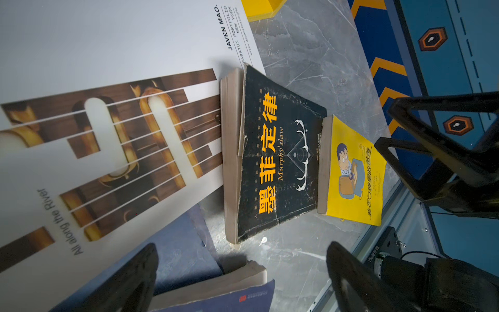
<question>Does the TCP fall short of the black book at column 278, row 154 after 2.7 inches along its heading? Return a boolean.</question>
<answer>true</answer>
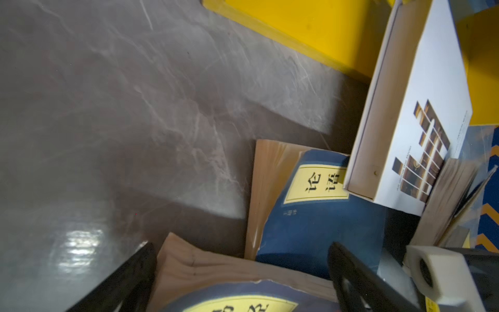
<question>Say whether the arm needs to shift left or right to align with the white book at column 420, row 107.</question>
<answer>right</answer>
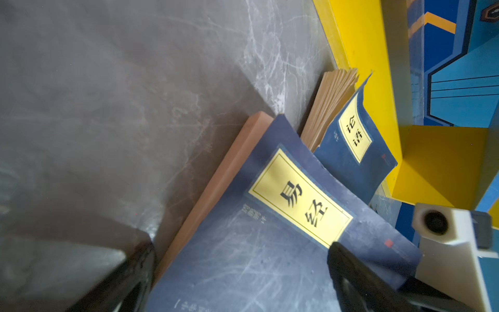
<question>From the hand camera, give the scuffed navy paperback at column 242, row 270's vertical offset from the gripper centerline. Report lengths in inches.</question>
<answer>0.8 down</answer>
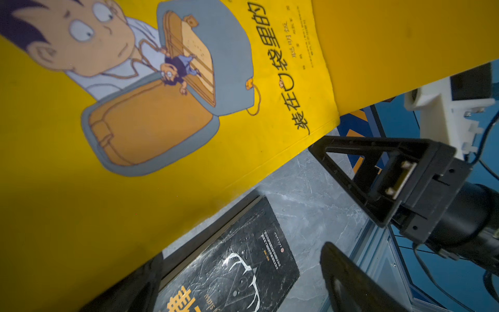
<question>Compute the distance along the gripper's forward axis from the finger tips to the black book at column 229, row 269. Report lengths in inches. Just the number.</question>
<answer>3.2</answer>
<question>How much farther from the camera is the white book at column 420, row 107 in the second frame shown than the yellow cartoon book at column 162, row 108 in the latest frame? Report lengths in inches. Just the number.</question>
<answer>2.8</answer>
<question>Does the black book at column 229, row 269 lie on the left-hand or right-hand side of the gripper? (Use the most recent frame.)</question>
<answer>left</answer>
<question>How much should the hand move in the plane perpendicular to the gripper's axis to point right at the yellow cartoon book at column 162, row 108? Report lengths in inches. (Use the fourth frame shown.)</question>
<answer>1.5 left / 2.7 up</answer>
